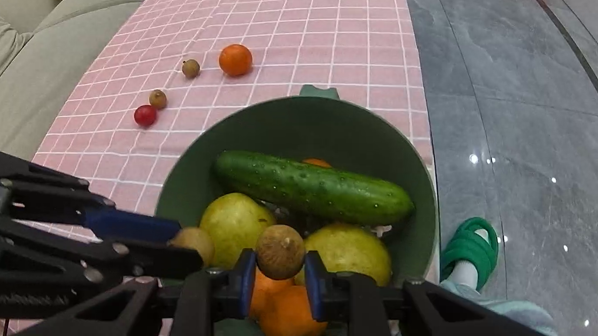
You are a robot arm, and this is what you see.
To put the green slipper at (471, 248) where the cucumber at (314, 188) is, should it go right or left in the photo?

left

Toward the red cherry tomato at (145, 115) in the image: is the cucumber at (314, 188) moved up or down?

up

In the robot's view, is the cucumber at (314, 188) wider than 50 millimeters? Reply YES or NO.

NO

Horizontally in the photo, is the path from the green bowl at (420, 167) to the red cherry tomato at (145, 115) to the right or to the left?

left

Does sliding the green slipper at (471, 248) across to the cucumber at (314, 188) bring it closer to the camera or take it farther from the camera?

closer

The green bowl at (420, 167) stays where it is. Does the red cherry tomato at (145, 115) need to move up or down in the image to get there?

down

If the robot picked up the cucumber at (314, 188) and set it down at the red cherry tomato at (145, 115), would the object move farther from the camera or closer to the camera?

farther

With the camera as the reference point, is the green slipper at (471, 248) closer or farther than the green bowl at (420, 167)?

farther

